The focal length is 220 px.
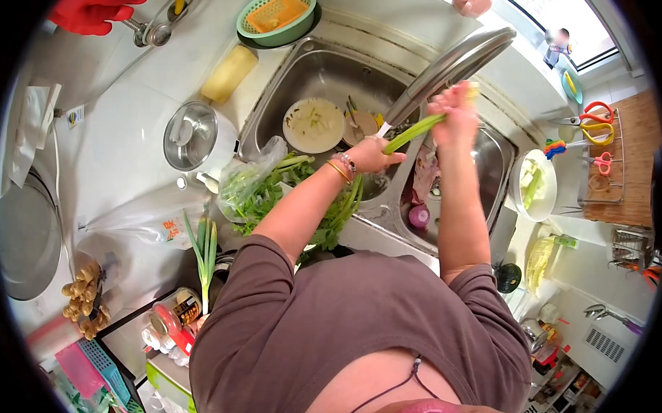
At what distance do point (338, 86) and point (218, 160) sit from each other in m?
0.469

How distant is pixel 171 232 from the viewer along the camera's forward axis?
49.9 cm

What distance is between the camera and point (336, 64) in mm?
668

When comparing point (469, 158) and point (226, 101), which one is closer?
point (469, 158)

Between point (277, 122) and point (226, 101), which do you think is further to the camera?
point (277, 122)

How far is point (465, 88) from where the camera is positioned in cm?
26.0

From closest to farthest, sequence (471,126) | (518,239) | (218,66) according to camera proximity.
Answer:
(471,126) < (218,66) < (518,239)

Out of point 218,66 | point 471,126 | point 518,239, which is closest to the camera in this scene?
point 471,126

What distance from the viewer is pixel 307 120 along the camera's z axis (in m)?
0.653

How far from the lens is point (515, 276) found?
1.495ft

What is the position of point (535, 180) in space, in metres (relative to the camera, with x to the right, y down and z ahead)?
(0.605, -0.070, 0.440)

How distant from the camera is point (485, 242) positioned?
0.297m

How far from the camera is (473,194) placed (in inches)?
11.60

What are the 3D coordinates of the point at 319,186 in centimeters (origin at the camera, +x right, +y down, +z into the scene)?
(-1.9, -3.2, 36.4)

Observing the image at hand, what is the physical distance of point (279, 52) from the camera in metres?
0.509

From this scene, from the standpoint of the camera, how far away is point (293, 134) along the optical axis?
64.8 centimetres

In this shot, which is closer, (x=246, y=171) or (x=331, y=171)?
(x=331, y=171)

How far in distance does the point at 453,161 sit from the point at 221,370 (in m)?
0.387

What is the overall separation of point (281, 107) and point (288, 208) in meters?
0.419

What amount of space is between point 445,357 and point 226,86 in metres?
0.691

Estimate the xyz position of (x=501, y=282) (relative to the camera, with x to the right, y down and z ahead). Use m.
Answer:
(0.500, 0.229, 0.478)

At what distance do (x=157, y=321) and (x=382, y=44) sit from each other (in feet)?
3.518

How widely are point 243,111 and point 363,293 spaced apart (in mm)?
535
